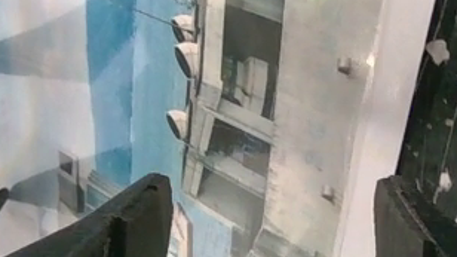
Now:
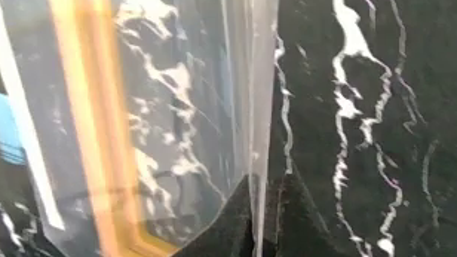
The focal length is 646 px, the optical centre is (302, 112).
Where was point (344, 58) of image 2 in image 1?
out of view
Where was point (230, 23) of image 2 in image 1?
out of view
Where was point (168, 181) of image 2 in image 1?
out of view
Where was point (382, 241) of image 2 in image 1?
out of view
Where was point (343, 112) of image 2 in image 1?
out of view
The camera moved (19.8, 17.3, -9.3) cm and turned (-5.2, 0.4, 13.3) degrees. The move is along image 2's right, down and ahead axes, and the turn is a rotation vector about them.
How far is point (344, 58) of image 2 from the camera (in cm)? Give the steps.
Match in image 1: out of view, so can't triangulate
Depth: about 25.3 cm
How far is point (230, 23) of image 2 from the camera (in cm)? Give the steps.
Match in image 1: out of view, so can't triangulate
Depth: about 27.5 cm
